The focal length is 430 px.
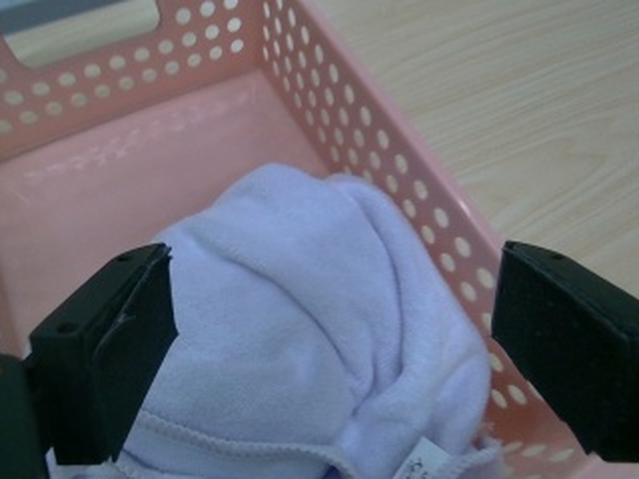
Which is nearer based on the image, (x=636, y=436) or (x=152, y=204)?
(x=636, y=436)

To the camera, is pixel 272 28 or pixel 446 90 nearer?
pixel 272 28

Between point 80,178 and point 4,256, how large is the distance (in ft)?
0.199

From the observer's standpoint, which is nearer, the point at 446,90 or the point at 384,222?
the point at 384,222

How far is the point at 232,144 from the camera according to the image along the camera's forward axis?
0.272 meters

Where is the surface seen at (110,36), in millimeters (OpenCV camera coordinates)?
(-154, -150, 306)

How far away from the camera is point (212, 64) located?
0.920 feet

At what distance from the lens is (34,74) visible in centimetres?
22.7

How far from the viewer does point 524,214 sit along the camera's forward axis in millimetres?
272

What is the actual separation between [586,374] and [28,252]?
0.259m

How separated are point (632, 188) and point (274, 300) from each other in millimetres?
251

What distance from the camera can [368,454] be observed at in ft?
0.543

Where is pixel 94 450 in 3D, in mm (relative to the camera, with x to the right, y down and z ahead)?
(-35, 33, 64)

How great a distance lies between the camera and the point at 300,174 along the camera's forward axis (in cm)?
20.0

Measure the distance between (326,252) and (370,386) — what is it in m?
0.057

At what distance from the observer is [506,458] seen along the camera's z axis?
0.175m

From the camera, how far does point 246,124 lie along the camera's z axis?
27.9 cm

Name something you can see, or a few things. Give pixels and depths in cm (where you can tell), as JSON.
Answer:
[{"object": "basket", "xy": [46, 100], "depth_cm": 24.1}, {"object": "small white tag", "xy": [420, 462]}]
